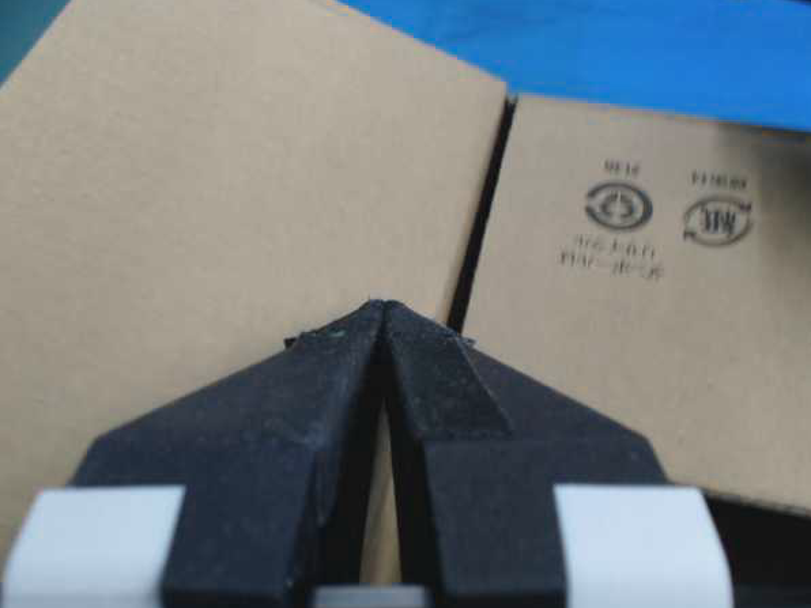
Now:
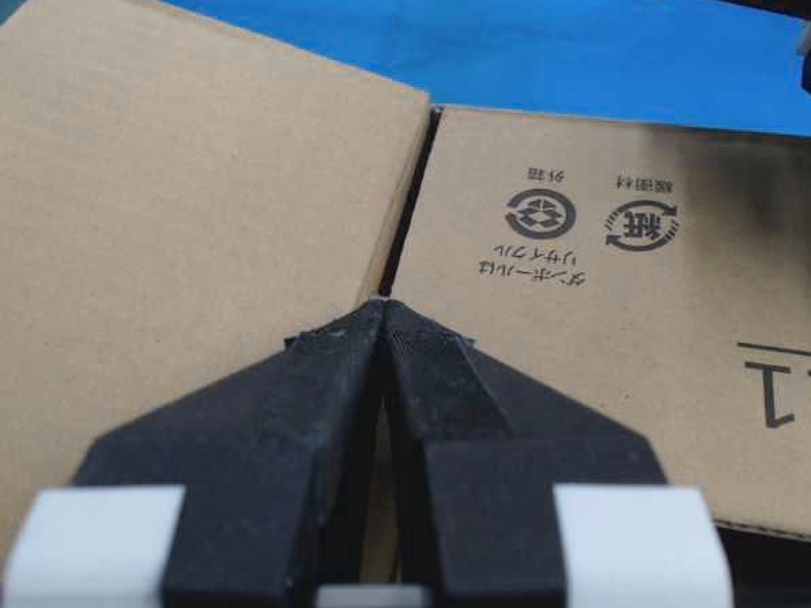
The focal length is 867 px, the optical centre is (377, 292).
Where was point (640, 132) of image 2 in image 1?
[715, 129]
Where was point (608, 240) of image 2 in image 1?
[685, 235]
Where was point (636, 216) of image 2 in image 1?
[711, 213]
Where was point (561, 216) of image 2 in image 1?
[638, 210]
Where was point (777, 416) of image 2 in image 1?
out of view
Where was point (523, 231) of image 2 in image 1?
[601, 224]
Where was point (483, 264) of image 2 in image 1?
[564, 255]
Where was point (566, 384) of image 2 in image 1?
[642, 367]
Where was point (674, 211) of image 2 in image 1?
[748, 209]
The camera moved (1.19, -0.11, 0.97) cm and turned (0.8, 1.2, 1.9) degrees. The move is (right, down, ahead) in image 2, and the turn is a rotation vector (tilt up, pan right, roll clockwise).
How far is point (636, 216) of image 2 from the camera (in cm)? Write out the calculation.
Same point in image 1: (711, 213)
Lens distortion: small
Corrected for the turn = (711, 213) rotated by (-0.8, -1.2, -1.9) degrees = (687, 215)
Disparity in x = 687 - 636 = 51 px
Pixels from centre = 687 - 377 = 310 px
Depth = (focal length · move right - pixels from centre · move ahead) / disparity = (867 · 1.19 - 310 · 0.97) / 51 = (1031.73 - 300.7) / 51 = 731.03 / 51 = 14.3 cm
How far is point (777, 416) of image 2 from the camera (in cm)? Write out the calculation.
Same point in image 1: out of view, so can't triangulate
Estimated depth ≈ 14.8 cm
